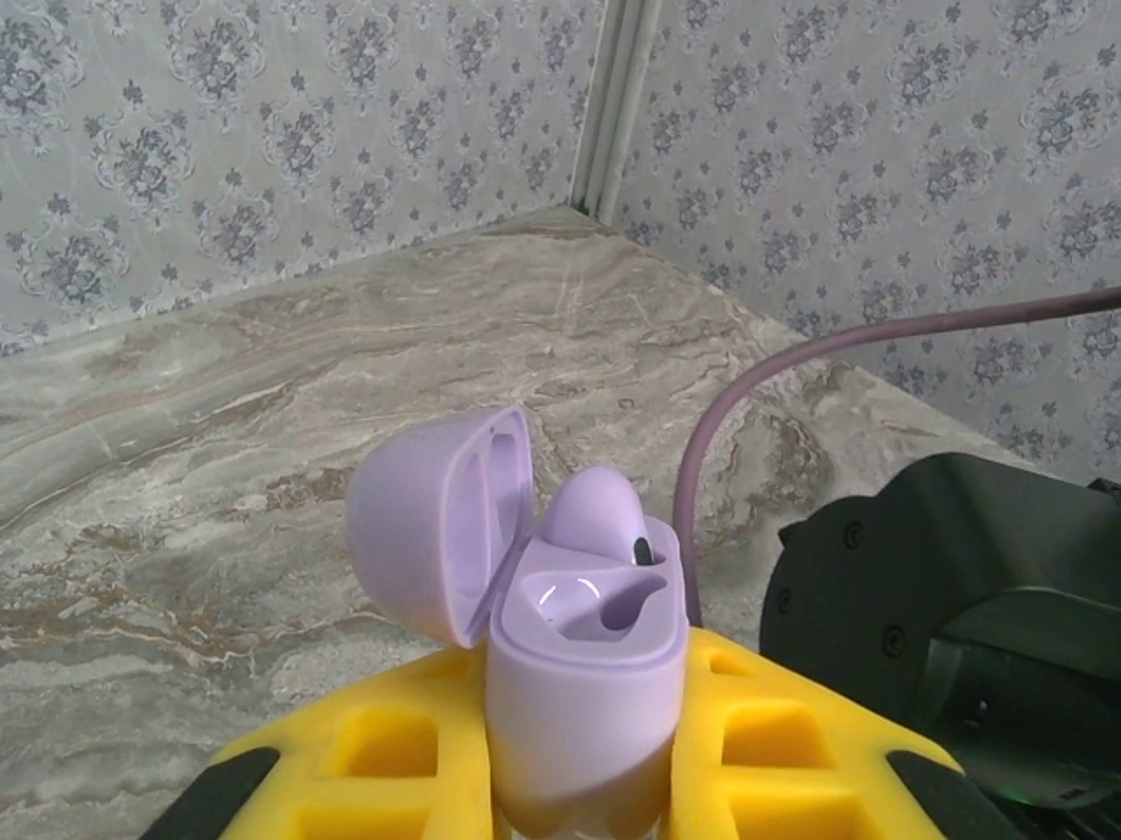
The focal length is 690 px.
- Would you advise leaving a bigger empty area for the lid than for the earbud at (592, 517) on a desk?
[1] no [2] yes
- [2] yes
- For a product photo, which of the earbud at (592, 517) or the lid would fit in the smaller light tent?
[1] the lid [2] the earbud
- [2] the earbud
